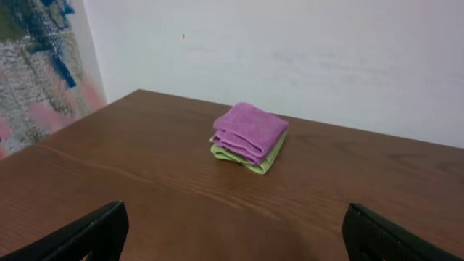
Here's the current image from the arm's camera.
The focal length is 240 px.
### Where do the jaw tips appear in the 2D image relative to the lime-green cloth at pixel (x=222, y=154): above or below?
below

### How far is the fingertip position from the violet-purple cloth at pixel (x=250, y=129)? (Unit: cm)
34

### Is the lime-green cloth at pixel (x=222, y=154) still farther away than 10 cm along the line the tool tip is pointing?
yes

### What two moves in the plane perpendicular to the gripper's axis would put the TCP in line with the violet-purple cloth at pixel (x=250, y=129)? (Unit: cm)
right by 3 and down by 11

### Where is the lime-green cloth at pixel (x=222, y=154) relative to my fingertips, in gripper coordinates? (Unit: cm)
left by 2, down by 17 and forward by 32

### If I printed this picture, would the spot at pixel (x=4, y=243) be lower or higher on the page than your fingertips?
lower

